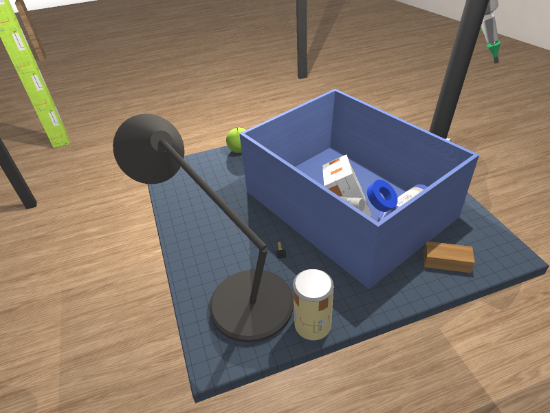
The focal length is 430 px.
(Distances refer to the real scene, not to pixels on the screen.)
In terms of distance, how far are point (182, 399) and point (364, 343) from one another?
61.1 cm

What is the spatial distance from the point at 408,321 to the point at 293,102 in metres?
2.092

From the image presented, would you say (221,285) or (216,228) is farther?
(216,228)

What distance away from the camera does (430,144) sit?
36.15 inches

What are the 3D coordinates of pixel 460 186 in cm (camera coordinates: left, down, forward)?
(-37.5, -4.1, 86.5)

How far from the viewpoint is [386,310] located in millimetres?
788

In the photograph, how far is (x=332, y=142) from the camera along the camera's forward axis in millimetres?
1179

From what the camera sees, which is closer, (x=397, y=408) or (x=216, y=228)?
(x=216, y=228)

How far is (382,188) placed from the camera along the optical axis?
2.916 ft

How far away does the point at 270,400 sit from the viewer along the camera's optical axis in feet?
4.287

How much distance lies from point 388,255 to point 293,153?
0.406 m

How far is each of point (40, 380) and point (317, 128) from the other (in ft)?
3.940

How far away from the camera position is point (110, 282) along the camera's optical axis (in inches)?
66.34

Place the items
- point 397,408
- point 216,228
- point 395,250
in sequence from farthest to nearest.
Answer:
point 397,408
point 216,228
point 395,250

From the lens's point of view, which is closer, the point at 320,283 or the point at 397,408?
the point at 320,283

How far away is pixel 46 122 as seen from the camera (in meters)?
2.333

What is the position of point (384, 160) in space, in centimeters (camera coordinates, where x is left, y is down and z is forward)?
(-27.0, -11.3, 105.3)

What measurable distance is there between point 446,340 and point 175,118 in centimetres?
195.1

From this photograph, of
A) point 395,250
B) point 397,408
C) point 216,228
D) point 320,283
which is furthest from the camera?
point 397,408

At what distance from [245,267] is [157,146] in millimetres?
301

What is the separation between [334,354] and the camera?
1408 millimetres

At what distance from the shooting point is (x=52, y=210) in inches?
79.89

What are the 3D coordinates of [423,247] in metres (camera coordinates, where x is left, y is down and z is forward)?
(-0.312, 0.086, 0.898)
